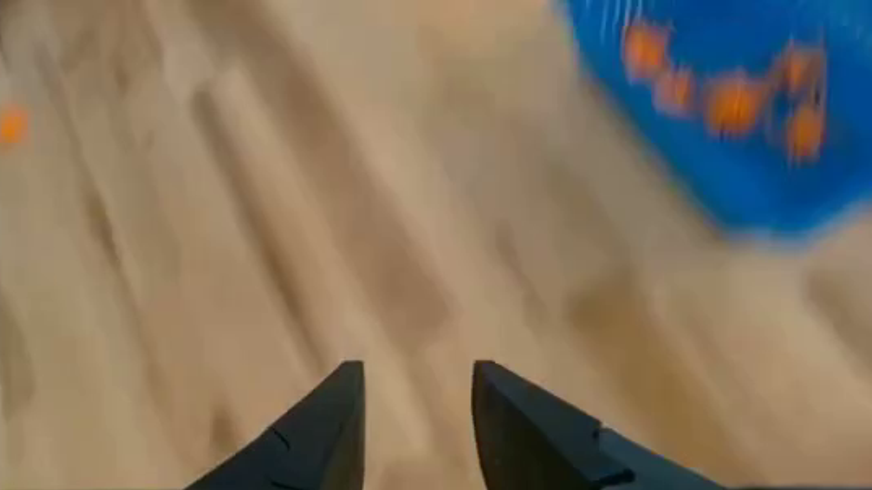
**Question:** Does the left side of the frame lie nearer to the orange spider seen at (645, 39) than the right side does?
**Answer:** no

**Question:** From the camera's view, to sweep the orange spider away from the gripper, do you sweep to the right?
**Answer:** yes

